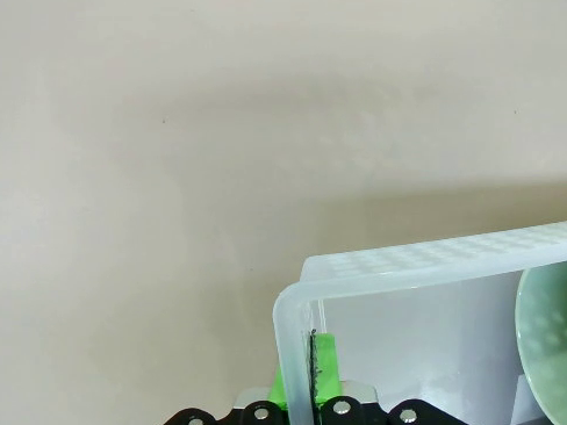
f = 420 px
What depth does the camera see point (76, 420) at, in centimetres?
Roughly 24.5 centimetres.
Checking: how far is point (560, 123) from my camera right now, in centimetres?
I'd estimate 18.4 centimetres.
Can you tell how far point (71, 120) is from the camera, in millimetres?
It's roughly 214 millimetres from the lens.
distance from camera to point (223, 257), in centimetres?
I'd say 21.4 centimetres.
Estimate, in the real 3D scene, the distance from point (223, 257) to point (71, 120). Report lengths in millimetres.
117 millimetres
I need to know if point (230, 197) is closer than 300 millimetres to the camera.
yes
